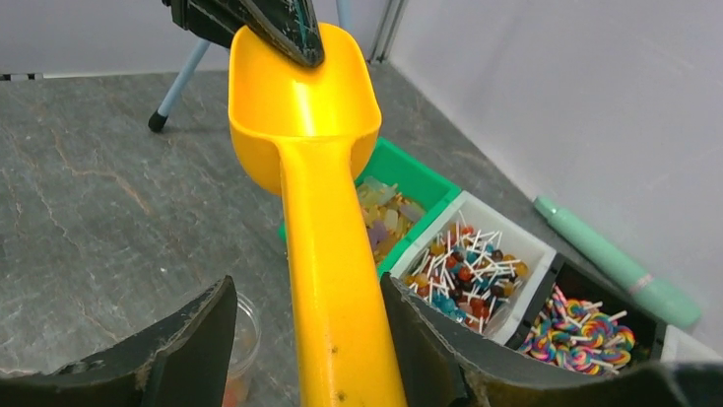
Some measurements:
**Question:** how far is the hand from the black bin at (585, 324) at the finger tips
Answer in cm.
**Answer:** Looks like 40.8 centimeters.

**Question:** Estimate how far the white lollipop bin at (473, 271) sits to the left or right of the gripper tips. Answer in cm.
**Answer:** Approximately 17.8 centimeters to the right.

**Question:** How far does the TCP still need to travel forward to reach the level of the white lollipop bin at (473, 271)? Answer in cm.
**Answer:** 18.4 centimeters from the fingertips.

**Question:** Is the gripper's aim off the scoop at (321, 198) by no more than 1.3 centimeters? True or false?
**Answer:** false

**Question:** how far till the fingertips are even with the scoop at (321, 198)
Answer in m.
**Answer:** It's 0.013 meters.

